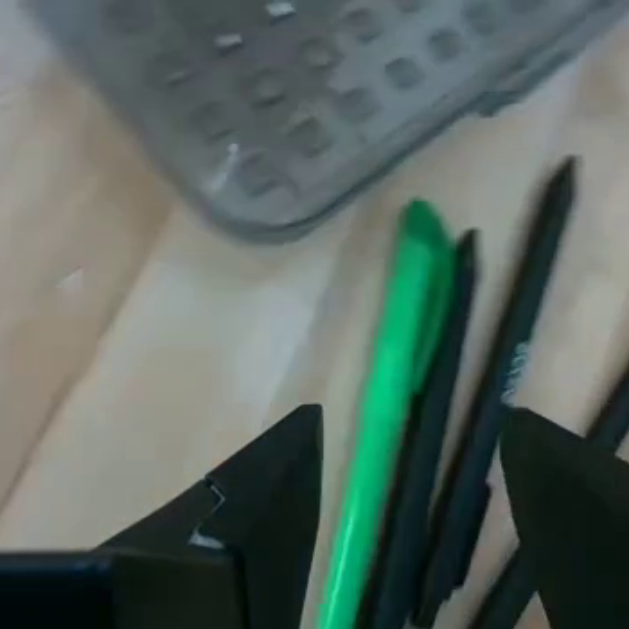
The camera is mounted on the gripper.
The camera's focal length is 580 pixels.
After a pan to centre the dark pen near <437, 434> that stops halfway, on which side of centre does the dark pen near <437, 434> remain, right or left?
right
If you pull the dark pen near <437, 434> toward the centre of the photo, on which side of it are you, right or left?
left
